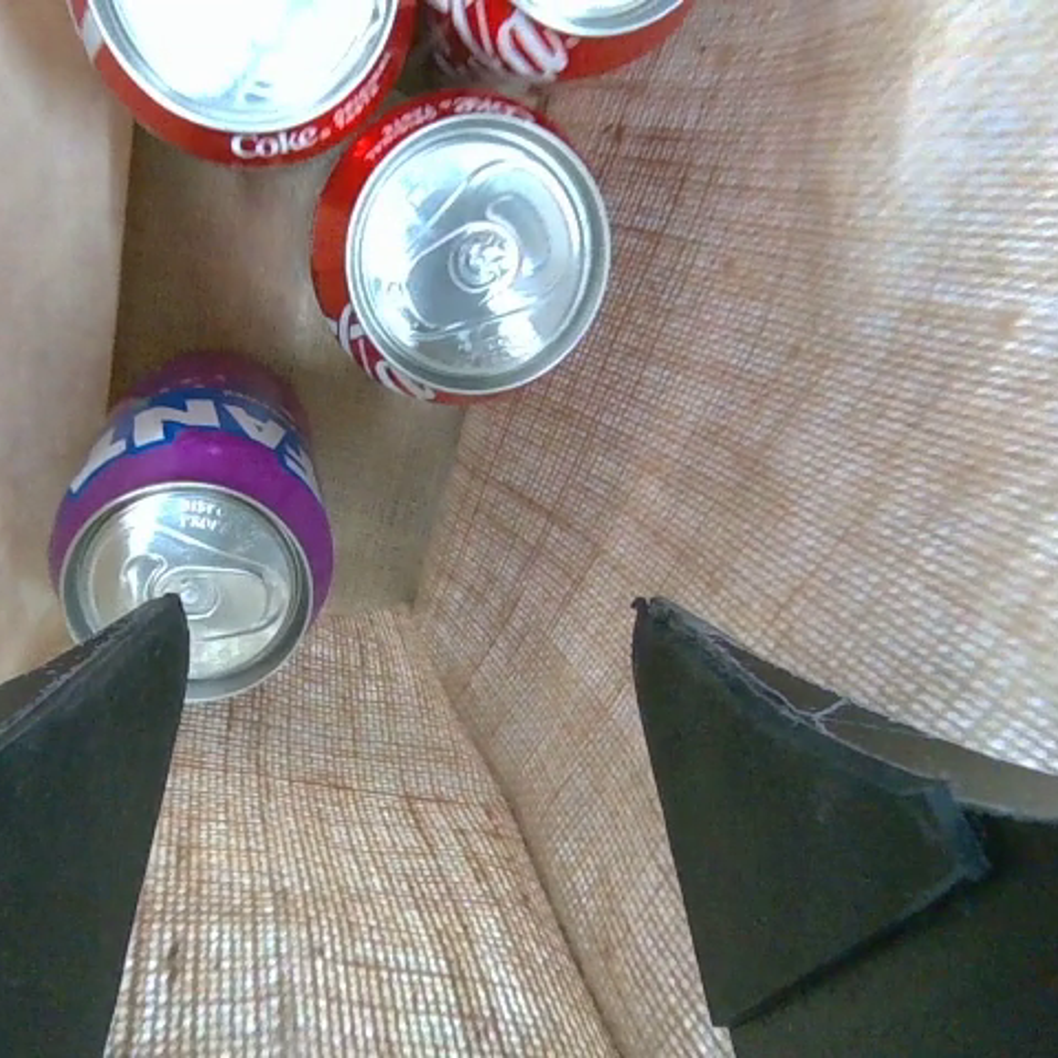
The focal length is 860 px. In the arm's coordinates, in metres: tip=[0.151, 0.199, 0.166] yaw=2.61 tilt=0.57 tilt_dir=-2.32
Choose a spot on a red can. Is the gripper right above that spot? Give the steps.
Red can: pixel (534, 42)
Going straight down, the gripper lands at: (347, 434)
Gap right in the image: about 0.031 m
Gap up in the image: about 0.101 m
Image right, in the arm's axes = (cos(yaw), sin(yaw)) = (cos(2.61), sin(2.61)) = (-0.862, 0.507)
Image up, in the arm's axes = (-sin(yaw), cos(yaw)) = (-0.507, -0.862)
Move = gap right * image right + gap up * image up = 0.031 * (-0.862, 0.507) + 0.101 * (-0.507, -0.862) = (-0.078, -0.071) m
New position = tip + move = (0.151, 0.199) + (-0.078, -0.071) = (0.073, 0.128) m
Distance to move = sqrt((-0.078)^2 + (-0.071)^2) = 0.105 m
Lined up (within 0.02 m)? 0.105 >= 0.02, so no
